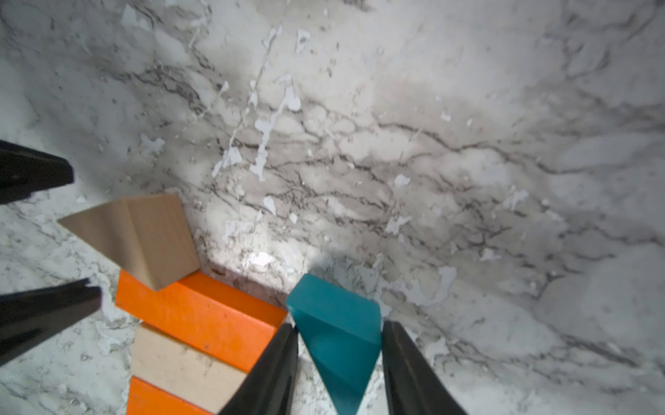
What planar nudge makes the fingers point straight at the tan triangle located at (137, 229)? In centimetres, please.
left: 8.5 and up: 3.5

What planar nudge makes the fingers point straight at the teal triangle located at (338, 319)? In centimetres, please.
right: 0.1 and up: 1.3

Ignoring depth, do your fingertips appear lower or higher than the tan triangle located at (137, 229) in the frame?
lower

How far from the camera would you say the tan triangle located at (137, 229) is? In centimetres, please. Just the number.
10.0

